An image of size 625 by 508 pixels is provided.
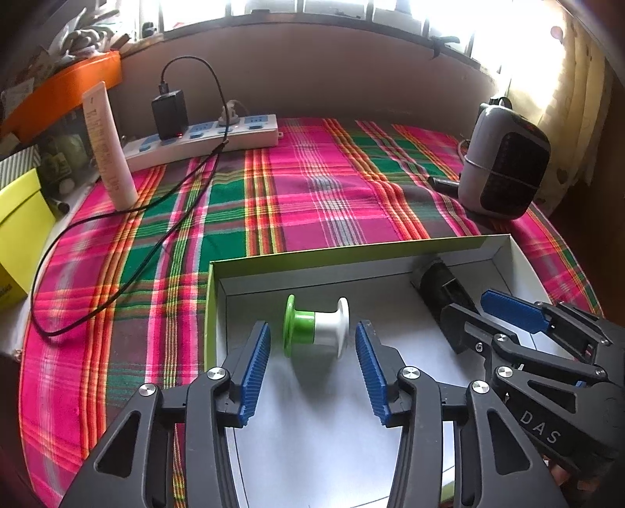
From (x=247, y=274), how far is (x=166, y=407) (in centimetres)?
9.1

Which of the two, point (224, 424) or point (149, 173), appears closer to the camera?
point (224, 424)

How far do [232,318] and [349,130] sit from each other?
347mm

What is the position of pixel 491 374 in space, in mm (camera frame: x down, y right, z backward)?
(45, 73, -71)

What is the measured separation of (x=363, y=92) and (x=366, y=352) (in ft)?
1.65

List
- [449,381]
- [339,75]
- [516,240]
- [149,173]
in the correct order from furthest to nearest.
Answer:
[339,75] → [149,173] → [516,240] → [449,381]

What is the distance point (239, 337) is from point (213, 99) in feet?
1.49

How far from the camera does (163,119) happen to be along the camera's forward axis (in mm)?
237

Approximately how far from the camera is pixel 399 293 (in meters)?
0.16

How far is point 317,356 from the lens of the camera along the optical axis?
131mm

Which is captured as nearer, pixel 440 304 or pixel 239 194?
pixel 440 304

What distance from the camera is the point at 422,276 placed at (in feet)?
0.49

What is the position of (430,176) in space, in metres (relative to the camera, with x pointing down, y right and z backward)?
(-0.112, 0.148, -0.264)

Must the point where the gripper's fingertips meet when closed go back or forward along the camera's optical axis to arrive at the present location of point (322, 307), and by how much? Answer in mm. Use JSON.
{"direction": "forward", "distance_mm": 20}

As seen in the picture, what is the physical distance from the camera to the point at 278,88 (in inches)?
14.66

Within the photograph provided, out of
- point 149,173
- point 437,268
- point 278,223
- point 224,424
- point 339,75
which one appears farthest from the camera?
point 339,75

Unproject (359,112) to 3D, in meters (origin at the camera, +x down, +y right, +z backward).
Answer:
(-0.324, 0.101, -0.431)

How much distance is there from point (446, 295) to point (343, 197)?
0.13 meters

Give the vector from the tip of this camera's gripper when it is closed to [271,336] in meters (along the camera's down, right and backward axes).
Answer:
(0.007, -0.024, -0.006)

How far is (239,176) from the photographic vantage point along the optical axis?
0.782ft

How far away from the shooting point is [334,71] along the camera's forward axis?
1.176ft

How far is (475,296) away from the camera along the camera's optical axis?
6.34 inches

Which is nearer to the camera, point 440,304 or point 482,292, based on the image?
point 440,304

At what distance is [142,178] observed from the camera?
246 millimetres

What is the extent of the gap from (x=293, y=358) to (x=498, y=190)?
0.26 m

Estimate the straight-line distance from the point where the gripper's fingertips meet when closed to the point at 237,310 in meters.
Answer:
0.05

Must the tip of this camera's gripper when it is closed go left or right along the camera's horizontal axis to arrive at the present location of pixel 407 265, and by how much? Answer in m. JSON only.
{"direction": "right", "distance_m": 0.066}
